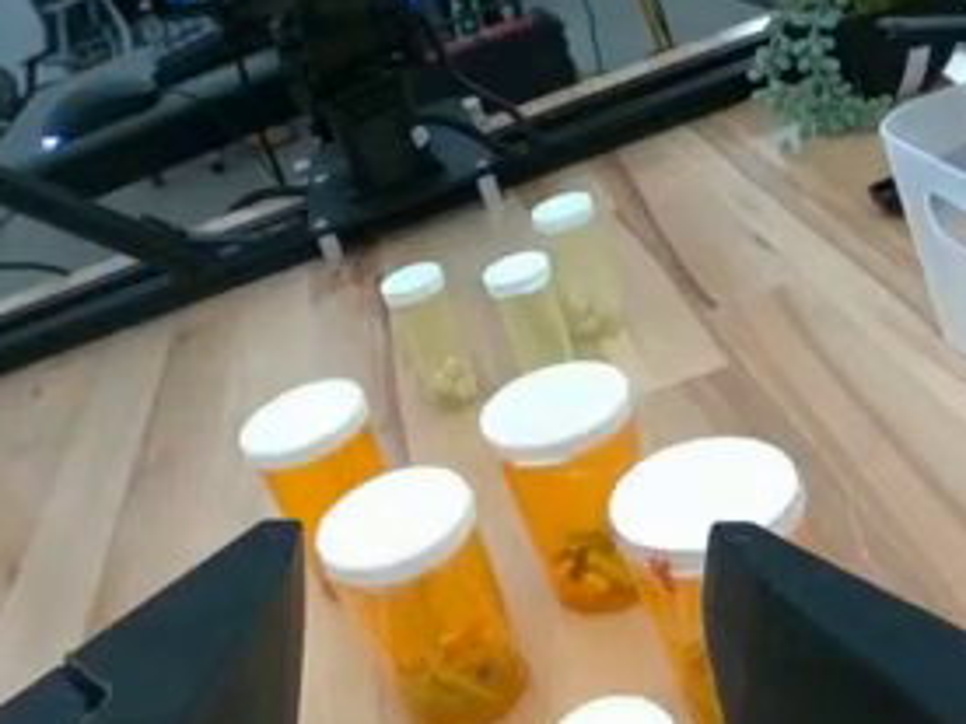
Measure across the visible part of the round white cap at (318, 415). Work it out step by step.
Physical size ~ 4.5 cm
Endpoints: (243, 454), (362, 394)
Size in pixels = sqrt((362 - 243)**2 + (454 - 394)**2) = 133 px
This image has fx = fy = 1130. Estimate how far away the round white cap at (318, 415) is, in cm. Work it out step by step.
Distance from the camera = focal length * physical size / size in pixels = 1130 * 4.5 / 133 = 38.2 cm
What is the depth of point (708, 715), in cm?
28.9
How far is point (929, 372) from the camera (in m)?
0.40
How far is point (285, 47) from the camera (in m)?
0.71
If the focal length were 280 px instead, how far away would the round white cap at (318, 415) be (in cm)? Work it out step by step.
Distance from the camera = focal length * physical size / size in pixels = 280 * 4.5 / 133 = 9.5 cm
